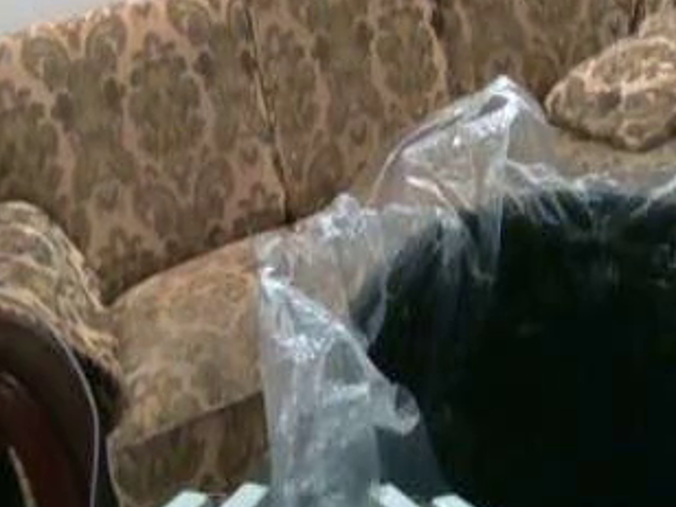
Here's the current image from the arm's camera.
the spot at 130,71 depth (from camera): 1.77 metres.
the spot at 674,376 z-depth: 0.32 metres.
the spot at 196,154 depth from viewpoint: 1.82 metres.
lens-to-spot at 396,53 distance: 1.98 metres.
depth of the spot at 9,200: 1.69 metres.
